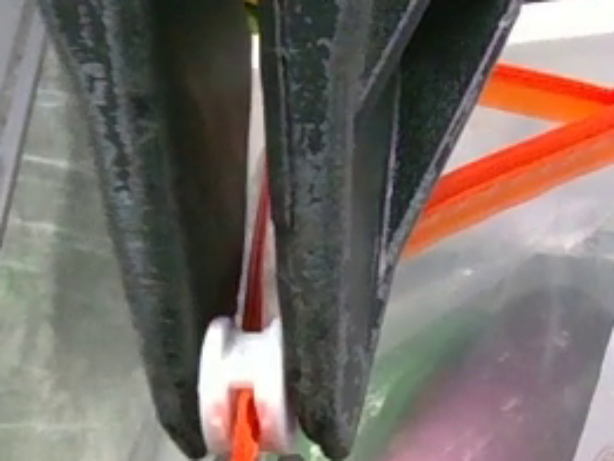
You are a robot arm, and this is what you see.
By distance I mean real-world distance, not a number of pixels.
the spot at (88, 410) distance from the spot at (12, 177) = 0.173 meters
lens-to-spot at (236, 226) distance = 0.127 meters
measured depth of the spot at (445, 114) = 0.143 meters
3D distance between the spot at (19, 215) and the spot at (236, 226) = 0.437 meters
sensor-to-spot at (281, 217) distance = 0.107 meters
